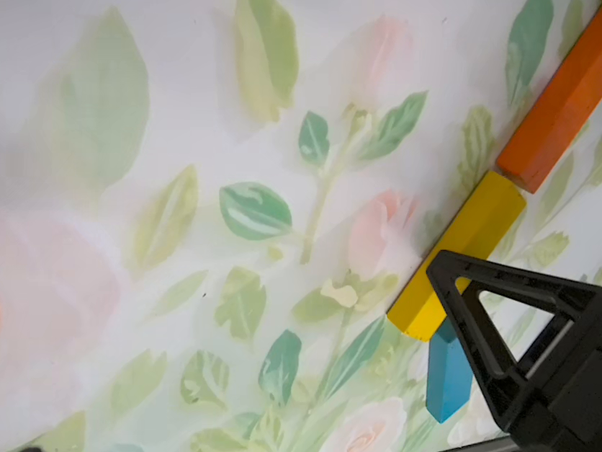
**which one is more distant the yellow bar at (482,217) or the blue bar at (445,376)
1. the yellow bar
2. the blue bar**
2

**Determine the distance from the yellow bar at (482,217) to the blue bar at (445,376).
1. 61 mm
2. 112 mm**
2

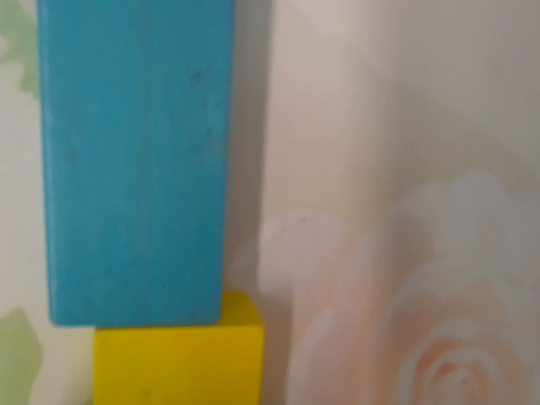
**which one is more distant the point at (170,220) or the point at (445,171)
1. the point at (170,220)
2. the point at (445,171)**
2

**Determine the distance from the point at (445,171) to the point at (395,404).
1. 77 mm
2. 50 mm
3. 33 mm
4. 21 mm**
2

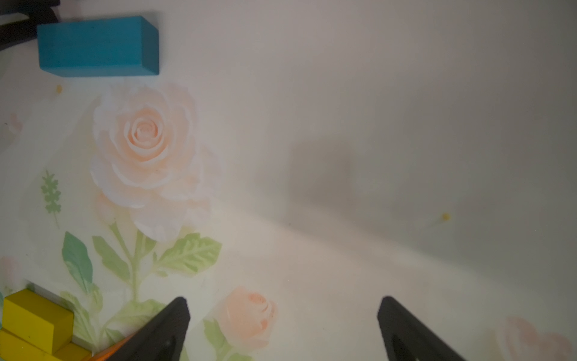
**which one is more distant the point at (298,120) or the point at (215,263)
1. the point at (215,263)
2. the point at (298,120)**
1

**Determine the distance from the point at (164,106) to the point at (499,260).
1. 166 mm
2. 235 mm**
2

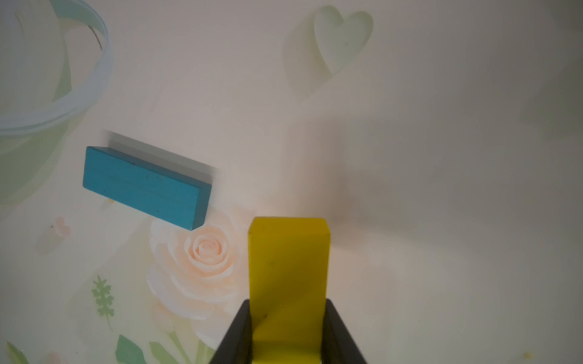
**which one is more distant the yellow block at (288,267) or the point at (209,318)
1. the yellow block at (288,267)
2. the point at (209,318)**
2

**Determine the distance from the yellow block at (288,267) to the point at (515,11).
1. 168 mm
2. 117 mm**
1

